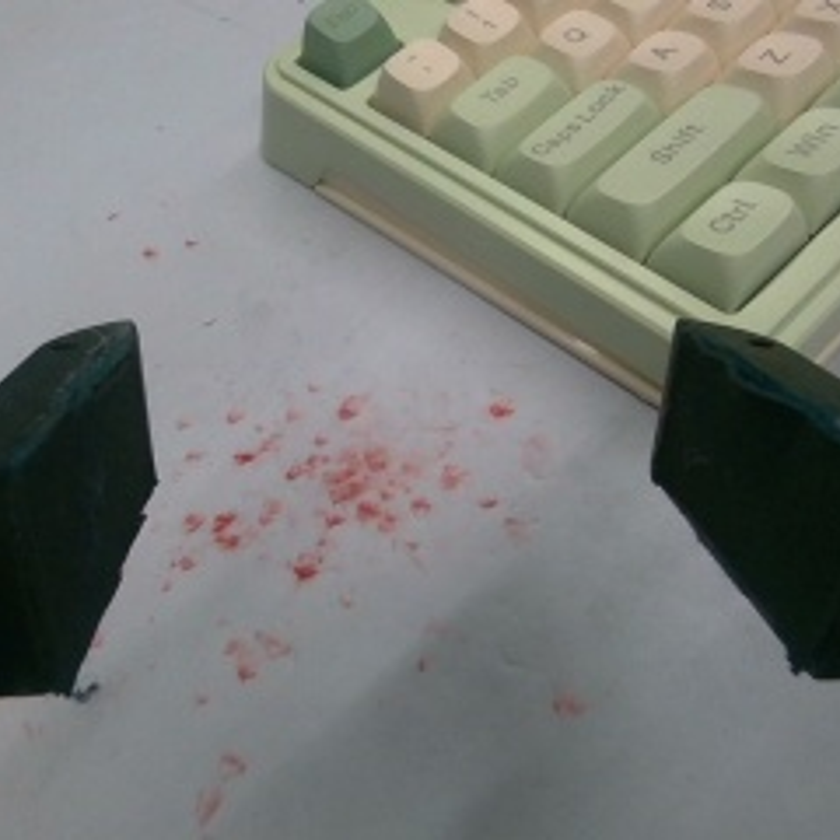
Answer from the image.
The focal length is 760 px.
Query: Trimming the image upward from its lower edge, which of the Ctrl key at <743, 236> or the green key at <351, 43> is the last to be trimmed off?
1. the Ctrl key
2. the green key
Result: 2
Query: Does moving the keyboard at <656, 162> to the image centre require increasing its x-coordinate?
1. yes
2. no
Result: 2
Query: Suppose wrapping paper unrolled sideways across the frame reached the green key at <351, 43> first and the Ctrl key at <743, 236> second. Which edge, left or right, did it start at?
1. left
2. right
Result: 1
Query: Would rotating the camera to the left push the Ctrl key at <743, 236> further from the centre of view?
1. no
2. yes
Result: 2
